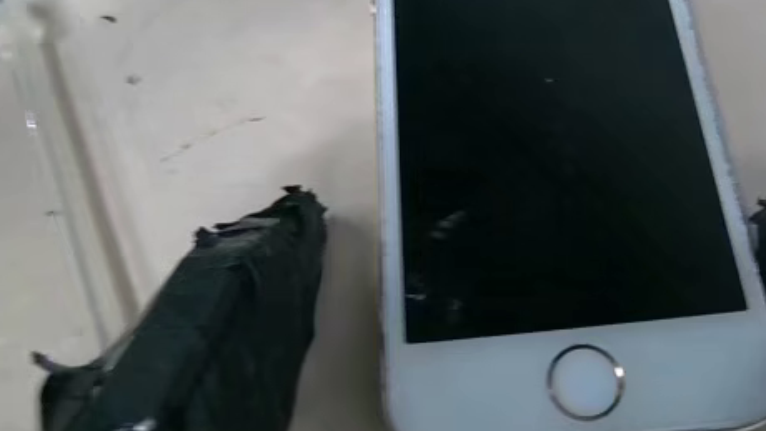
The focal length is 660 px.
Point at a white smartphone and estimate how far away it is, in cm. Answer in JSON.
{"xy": [553, 128], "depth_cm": 10.3}
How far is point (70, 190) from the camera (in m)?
0.11
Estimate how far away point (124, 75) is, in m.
0.12
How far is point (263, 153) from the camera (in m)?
0.11
